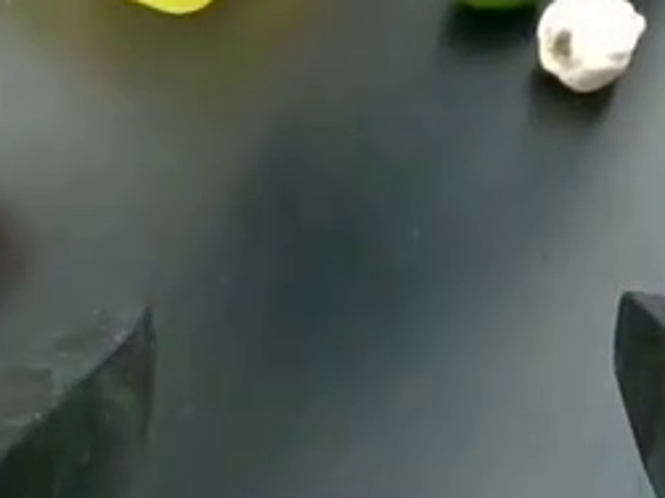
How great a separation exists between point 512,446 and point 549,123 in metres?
0.15

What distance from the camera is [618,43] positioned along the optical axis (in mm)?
373

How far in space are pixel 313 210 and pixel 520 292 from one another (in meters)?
0.09

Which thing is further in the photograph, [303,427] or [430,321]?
[430,321]

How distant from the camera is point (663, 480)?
0.10m

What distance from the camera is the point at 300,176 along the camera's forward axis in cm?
36.6

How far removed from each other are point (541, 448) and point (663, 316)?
211mm

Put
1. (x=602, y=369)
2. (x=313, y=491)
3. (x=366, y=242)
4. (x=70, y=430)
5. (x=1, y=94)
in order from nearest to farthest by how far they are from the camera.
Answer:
(x=70, y=430), (x=313, y=491), (x=602, y=369), (x=366, y=242), (x=1, y=94)

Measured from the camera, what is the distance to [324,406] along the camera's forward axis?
305 millimetres

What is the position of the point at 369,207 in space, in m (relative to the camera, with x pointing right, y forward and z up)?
(0.015, 0.356, 0.017)

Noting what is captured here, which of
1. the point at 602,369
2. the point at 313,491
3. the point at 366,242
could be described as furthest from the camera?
the point at 366,242

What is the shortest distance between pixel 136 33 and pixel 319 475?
0.24m

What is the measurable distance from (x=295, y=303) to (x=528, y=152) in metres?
0.12

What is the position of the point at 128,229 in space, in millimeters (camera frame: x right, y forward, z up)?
(-84, 350, 8)

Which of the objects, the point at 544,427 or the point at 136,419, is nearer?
the point at 136,419

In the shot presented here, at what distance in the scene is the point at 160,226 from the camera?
351 millimetres

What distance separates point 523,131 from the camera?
38.1 centimetres

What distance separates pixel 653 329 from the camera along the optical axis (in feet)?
0.32

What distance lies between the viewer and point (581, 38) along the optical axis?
1.226 feet

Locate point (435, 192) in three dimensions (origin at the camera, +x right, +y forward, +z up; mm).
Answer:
(43, 361, 24)

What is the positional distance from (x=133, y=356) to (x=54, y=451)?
0.83 inches

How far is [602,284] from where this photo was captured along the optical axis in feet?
1.10

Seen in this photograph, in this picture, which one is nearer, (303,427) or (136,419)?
(136,419)
